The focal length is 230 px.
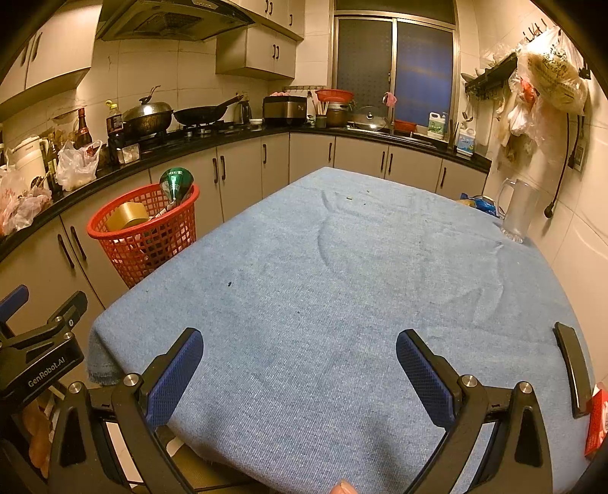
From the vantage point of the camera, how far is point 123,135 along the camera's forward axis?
0.638 m

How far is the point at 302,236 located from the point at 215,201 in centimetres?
93.5

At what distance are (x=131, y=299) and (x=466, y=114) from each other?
2177mm

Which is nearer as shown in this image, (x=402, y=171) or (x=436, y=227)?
(x=436, y=227)

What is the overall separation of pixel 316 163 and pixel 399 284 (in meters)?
1.516

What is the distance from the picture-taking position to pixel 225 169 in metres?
1.102

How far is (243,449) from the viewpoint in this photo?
4.48 inches

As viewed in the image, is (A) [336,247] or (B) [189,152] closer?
(A) [336,247]

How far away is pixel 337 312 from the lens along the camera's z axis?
0.224 m

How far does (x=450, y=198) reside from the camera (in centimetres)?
127.2

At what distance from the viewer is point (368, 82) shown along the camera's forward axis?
60.32 inches

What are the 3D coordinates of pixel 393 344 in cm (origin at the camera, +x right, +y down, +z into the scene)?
(8.6, 7.5, 19.2)

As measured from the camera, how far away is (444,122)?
1.388 m

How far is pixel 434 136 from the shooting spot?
150.8 cm

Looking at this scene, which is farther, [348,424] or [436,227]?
[436,227]

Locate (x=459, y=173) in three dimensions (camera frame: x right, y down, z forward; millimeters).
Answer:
(1027, -574, 1159)

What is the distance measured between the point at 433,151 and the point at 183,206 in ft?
4.878
